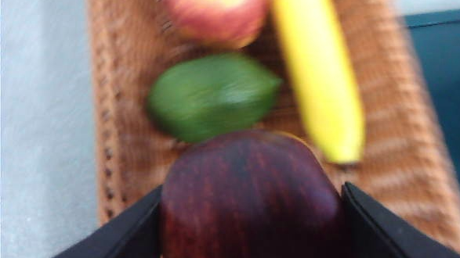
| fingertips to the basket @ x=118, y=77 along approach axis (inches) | 4 |
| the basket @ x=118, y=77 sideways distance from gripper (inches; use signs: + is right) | -3 |
